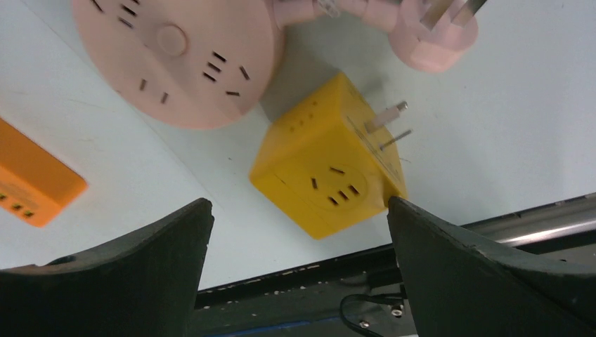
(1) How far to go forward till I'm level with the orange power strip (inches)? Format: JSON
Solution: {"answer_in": 2.2}
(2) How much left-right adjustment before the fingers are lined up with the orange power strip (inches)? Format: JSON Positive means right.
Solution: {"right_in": -7.8}
